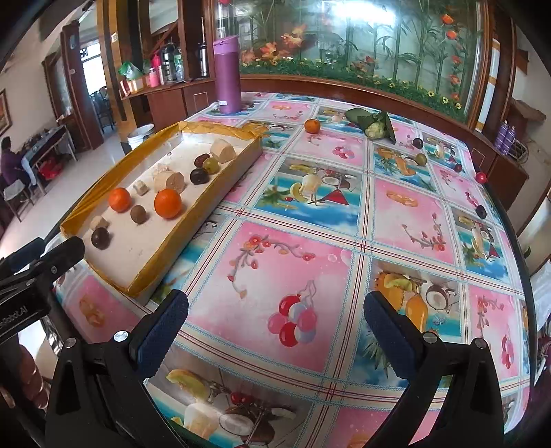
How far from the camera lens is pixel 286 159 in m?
0.320

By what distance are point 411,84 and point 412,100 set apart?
11.1cm

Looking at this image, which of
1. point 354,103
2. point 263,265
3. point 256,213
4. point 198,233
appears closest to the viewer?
point 263,265

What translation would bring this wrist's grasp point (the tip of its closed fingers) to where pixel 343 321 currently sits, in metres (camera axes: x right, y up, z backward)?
(0.057, -0.040, -0.031)

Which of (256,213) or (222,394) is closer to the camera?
(222,394)

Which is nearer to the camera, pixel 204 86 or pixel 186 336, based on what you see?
pixel 186 336

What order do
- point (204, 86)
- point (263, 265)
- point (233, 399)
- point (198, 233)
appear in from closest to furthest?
point (233, 399), point (263, 265), point (198, 233), point (204, 86)

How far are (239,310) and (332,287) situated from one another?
0.278ft

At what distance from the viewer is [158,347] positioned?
0.068m

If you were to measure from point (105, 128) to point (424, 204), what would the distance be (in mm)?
4953

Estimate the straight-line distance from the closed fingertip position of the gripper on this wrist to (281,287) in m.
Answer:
0.056

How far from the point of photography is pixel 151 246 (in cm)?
21.0

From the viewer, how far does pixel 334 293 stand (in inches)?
7.01

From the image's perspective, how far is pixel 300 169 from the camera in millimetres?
303

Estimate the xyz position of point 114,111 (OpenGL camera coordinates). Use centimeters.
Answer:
(-173.4, 128.3, -153.3)

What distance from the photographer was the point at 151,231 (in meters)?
0.224

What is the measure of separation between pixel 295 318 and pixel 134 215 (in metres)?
0.219

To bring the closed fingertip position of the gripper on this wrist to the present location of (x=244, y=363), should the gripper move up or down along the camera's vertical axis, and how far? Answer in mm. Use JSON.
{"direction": "down", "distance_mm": 65}

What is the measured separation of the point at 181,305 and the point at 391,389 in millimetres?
167

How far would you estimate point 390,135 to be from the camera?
0.375m

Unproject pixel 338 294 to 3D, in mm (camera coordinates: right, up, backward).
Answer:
(58, -57, -177)

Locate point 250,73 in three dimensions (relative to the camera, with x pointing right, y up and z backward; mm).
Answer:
(-156, 1045, -1125)

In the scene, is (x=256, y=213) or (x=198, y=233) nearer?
(x=198, y=233)

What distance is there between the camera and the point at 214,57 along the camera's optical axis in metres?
0.382

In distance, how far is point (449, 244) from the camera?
210 mm

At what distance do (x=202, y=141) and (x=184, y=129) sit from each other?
1.82 inches

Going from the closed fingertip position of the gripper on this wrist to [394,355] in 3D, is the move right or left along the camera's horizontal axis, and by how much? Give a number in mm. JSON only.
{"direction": "right", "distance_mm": 49}
